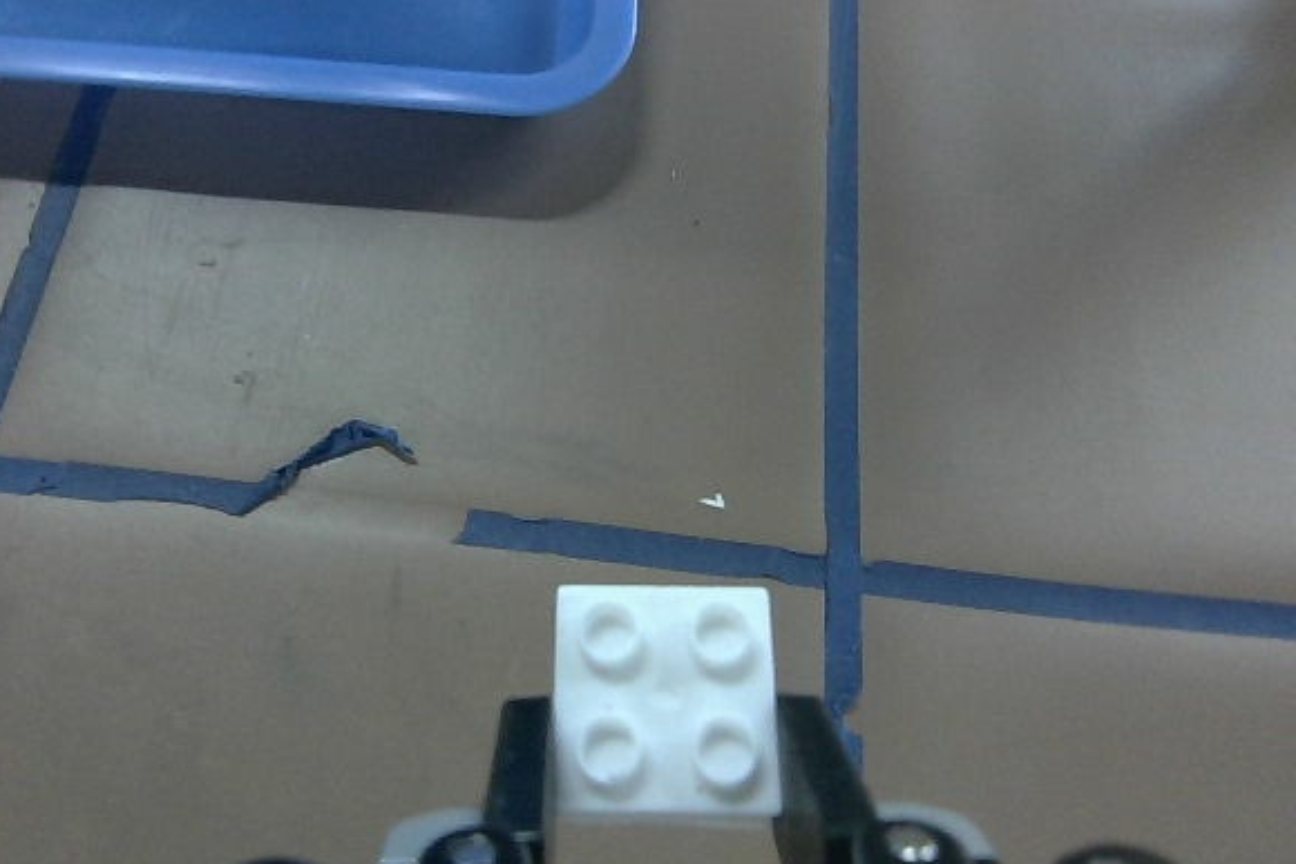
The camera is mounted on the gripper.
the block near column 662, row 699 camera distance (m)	0.147
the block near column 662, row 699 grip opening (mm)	31
